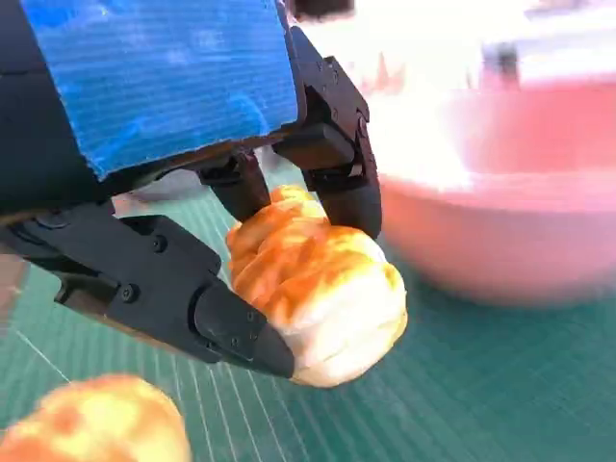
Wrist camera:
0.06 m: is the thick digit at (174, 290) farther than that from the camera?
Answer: yes
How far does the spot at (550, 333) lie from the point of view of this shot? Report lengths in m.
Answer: Its depth is about 0.20 m.
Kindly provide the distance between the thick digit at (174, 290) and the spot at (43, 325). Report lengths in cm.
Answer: The distance is about 25 cm.
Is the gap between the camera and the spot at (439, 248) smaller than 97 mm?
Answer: no
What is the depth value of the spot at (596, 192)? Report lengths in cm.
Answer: The spot at (596, 192) sits about 14 cm away.
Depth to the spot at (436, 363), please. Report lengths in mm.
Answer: Looks like 197 mm.
